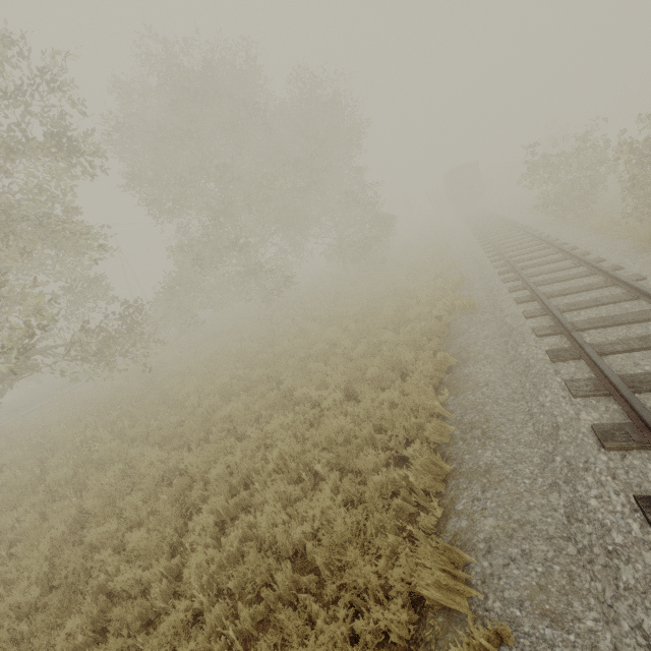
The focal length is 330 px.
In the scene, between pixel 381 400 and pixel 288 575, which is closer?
pixel 288 575

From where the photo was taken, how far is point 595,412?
4.14 meters

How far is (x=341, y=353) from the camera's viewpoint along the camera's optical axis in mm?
9906

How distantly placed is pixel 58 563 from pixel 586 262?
13304mm

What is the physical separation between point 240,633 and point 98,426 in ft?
30.3

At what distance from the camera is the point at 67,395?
16.1 metres

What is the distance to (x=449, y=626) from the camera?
289 centimetres

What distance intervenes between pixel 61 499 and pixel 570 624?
9155 mm

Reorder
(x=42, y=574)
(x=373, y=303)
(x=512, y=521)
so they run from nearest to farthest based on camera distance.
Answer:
1. (x=512, y=521)
2. (x=42, y=574)
3. (x=373, y=303)

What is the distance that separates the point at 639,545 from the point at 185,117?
19159 mm

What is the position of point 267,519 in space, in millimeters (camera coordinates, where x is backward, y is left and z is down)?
(-4758, 855, 2832)

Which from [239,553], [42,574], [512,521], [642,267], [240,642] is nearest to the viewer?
[512,521]

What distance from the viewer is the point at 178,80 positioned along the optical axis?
13.8 metres

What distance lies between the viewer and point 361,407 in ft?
20.6

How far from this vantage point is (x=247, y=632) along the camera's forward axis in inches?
146

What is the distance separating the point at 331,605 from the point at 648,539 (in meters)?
2.95

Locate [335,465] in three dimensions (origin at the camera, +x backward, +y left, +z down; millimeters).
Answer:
(-5773, -171, 2481)

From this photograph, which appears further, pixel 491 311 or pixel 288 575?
pixel 491 311

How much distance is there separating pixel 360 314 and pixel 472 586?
1010 centimetres

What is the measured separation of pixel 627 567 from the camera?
2.62 meters

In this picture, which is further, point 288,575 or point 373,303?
point 373,303

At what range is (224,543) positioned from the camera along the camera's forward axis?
4.74 meters

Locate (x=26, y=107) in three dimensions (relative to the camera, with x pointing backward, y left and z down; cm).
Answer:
(-773, 709, -518)
